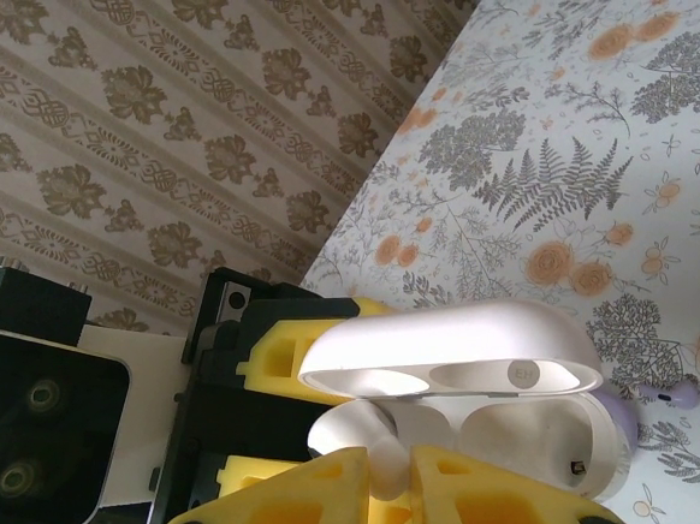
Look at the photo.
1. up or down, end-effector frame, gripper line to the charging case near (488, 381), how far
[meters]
0.009 metres up.
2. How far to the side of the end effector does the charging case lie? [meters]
Looks like 0.022 metres right.
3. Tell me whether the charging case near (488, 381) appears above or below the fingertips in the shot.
The charging case near (488, 381) appears above the fingertips in the shot.
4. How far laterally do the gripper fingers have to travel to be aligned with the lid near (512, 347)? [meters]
From here, 0.020 metres right.
